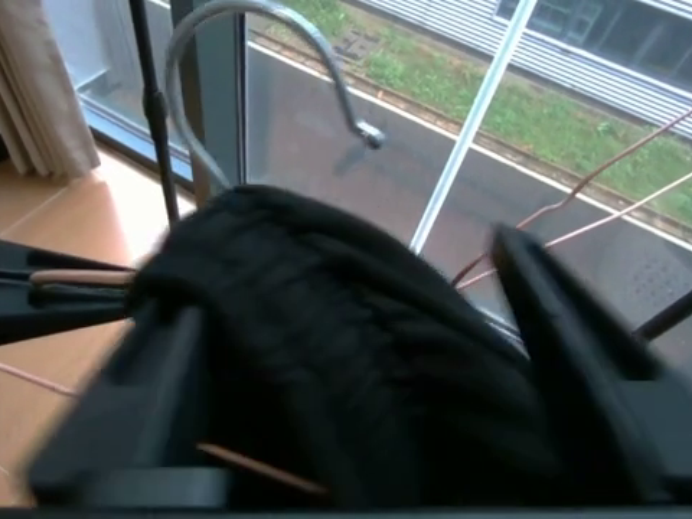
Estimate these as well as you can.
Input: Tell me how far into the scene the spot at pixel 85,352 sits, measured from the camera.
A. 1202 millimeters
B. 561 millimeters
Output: A. 1202 millimeters
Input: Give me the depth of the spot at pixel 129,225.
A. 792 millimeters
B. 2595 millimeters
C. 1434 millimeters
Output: C. 1434 millimeters
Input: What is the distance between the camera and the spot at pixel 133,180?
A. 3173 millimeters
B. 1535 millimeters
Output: B. 1535 millimeters
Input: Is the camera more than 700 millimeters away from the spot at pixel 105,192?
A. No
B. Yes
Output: B. Yes
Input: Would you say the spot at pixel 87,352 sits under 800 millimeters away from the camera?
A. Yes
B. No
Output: B. No
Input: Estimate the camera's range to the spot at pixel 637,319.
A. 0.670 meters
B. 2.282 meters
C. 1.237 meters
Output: C. 1.237 meters
